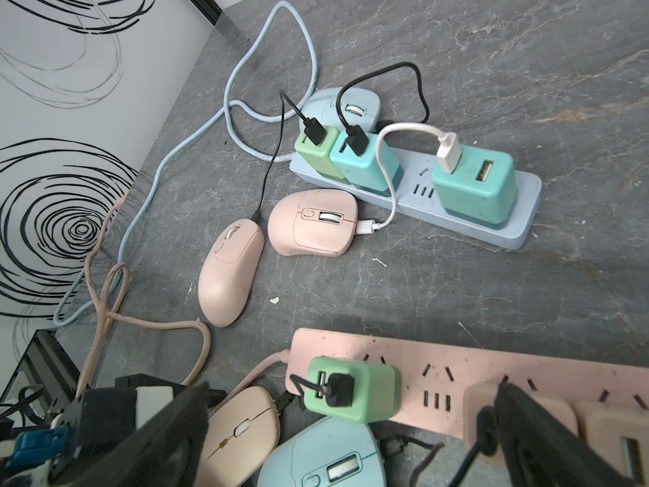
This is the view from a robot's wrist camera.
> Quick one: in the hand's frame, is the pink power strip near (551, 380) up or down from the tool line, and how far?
The gripper should go 4.4 centimetres down.
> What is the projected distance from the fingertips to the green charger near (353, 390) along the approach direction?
3.9 centimetres from the fingertips.
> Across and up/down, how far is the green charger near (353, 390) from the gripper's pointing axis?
Move the gripper 0.1 centimetres left and 4.8 centimetres down.
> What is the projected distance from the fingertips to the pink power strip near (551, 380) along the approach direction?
4.2 centimetres from the fingertips.
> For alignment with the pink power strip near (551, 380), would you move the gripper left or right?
It's right for the pink power strip near (551, 380).
